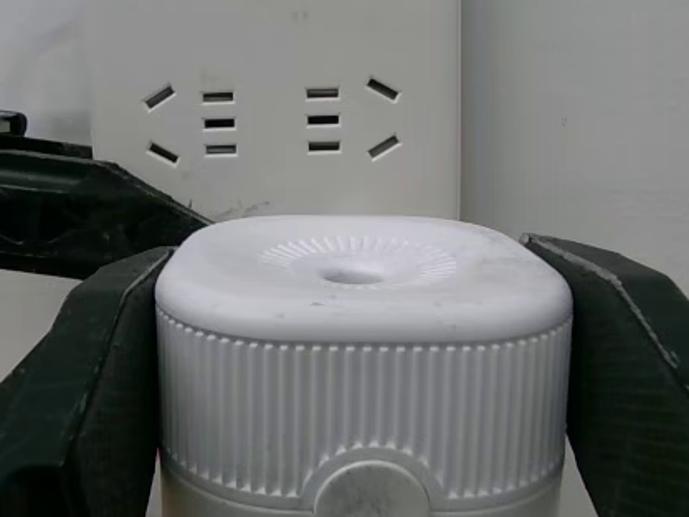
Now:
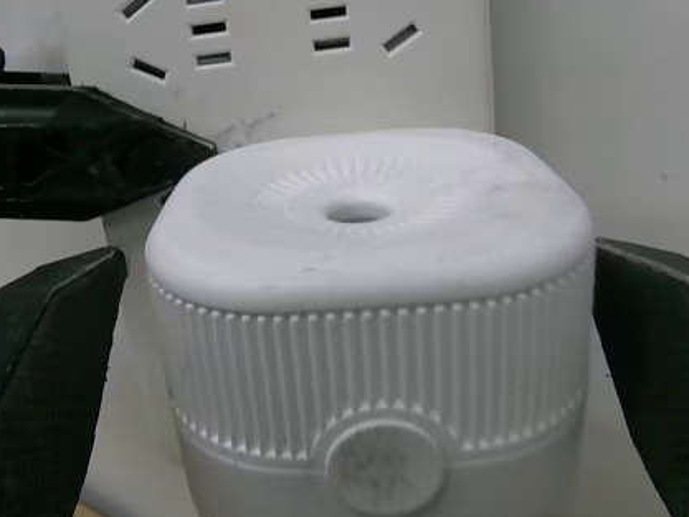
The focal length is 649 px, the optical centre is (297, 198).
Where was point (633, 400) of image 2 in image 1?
on the gripper
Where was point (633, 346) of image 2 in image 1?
on the gripper
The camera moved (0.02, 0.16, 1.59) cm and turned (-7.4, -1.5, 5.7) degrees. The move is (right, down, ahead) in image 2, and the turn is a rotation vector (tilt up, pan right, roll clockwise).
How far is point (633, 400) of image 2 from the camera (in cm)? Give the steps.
Same point in image 1: it moves with the camera, so can't triangulate
Depth ≈ 8.1 cm
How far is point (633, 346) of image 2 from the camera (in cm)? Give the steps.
Same point in image 1: it moves with the camera, so can't triangulate
Depth ≈ 8.1 cm
